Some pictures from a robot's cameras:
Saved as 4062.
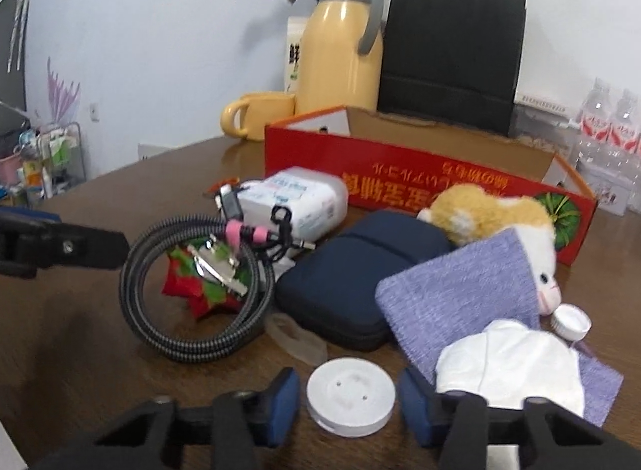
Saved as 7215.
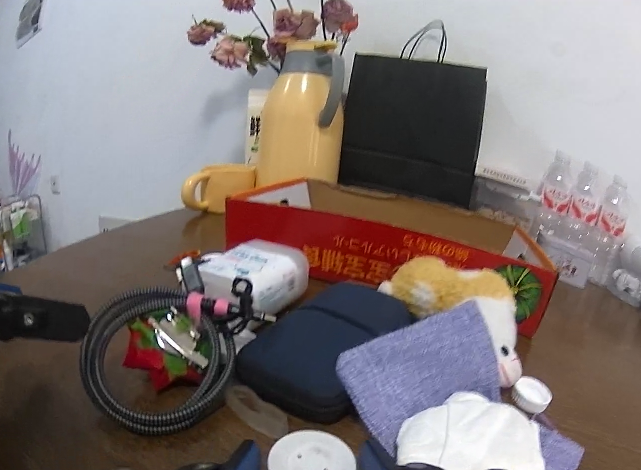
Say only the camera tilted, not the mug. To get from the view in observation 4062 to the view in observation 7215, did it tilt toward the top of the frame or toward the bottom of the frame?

toward the top of the frame

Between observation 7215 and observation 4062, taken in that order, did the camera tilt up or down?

down

